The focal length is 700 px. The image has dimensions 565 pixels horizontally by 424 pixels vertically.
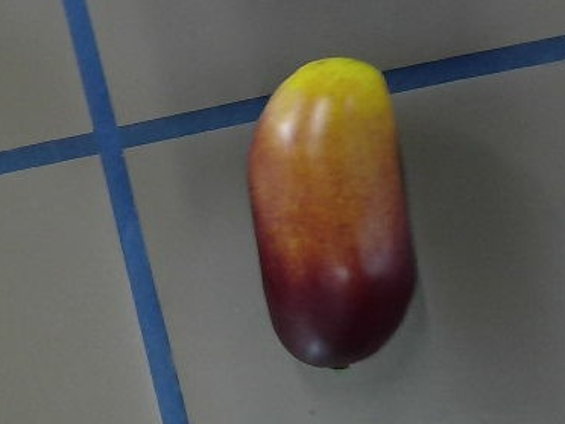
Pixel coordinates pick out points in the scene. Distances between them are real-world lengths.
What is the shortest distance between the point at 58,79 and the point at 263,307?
13.3 cm

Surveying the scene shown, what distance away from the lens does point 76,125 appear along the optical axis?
1.031 ft

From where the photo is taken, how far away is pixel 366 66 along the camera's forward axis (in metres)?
0.271

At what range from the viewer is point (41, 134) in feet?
1.038

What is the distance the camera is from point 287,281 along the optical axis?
26.1cm

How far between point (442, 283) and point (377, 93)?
9.1 cm

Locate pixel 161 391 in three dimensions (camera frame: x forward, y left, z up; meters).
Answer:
(0.322, 0.054, -0.081)

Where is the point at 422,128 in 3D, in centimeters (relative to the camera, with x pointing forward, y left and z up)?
(29.6, -6.0, 3.6)

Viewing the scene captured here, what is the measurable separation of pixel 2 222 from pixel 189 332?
96 mm

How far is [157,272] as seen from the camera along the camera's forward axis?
0.315 metres

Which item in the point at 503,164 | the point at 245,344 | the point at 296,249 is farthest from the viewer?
the point at 245,344

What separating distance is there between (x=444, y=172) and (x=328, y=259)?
75 mm

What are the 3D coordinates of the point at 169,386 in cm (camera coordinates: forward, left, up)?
(32.1, 5.1, -7.9)

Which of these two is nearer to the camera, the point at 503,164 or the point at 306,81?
the point at 306,81

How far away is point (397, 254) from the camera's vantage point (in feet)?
0.862

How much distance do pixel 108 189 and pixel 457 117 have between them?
0.154m

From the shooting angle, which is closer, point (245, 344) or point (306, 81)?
point (306, 81)

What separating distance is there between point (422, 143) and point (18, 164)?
0.579 feet

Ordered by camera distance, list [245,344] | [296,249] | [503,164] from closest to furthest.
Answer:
1. [296,249]
2. [503,164]
3. [245,344]

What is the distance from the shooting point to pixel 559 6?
28.5 centimetres

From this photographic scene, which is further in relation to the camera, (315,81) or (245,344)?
(245,344)

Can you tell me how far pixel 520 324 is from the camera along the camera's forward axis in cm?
29.9

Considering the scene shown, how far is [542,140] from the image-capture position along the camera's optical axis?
291mm
